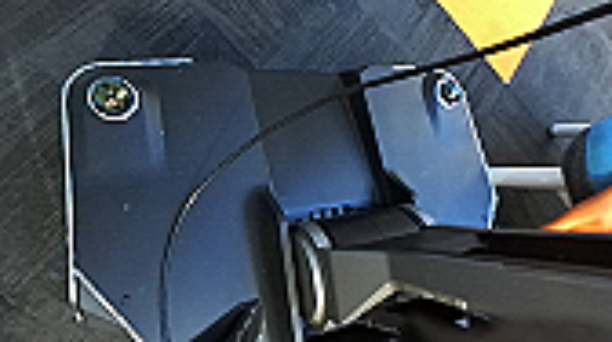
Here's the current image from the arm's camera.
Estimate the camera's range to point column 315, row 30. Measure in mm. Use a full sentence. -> Point column 315, row 30 lies at roughly 839 mm from the camera.
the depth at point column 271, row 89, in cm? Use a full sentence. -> In camera coordinates, point column 271, row 89 has a depth of 53.8 cm.
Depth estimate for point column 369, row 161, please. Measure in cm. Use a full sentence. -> Point column 369, row 161 sits 55.5 cm from the camera.
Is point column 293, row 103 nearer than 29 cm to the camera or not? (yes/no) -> no
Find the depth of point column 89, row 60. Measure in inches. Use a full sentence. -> Point column 89, row 60 sits 24.9 in from the camera.
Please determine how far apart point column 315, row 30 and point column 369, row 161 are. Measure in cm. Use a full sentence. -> distance from point column 315, row 30 to point column 369, row 161 is roughly 46.2 cm
